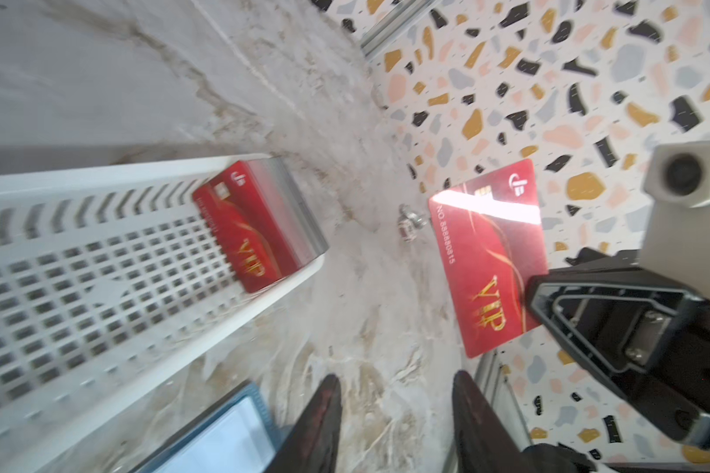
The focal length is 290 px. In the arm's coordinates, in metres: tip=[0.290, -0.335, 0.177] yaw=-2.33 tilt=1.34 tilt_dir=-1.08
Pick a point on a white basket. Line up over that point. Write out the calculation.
White basket: at (114, 293)
Spot straight below the gripper: (159, 444)
Gap right in the image ~ -0.056 m
Gap up in the image ~ 0.062 m
Image right, in the arm's axes = (cos(yaw), sin(yaw)) = (cos(-2.33), sin(-2.33)) = (-0.688, -0.725)
Image up, in the arm's axes = (-sin(yaw), cos(yaw)) = (0.725, -0.688)
Move = gap right * image right + gap up * image up = -0.056 * (-0.688, -0.725) + 0.062 * (0.725, -0.688) = (0.083, -0.002) m
Target = tip + move = (0.290, -0.335) + (0.083, -0.002) = (0.373, -0.337) m
Distance to move = sqrt(0.083**2 + (-0.002)**2) = 0.083 m
Lined up to begin with (within 0.02 m)? 0.083 >= 0.02, so no
